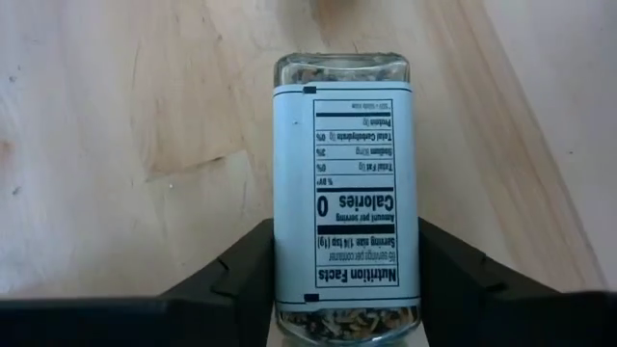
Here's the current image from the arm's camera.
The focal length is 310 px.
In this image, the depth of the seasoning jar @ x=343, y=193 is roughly 0.086 m.
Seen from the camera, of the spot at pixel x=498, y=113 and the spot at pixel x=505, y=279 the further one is the spot at pixel x=498, y=113.
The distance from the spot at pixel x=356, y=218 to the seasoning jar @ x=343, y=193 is 0.008 m.
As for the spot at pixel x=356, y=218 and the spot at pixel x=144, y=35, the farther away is the spot at pixel x=144, y=35.
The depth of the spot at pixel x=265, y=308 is 0.081 m.
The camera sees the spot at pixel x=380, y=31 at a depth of 0.135 m.
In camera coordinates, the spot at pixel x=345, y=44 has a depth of 0.135 m.
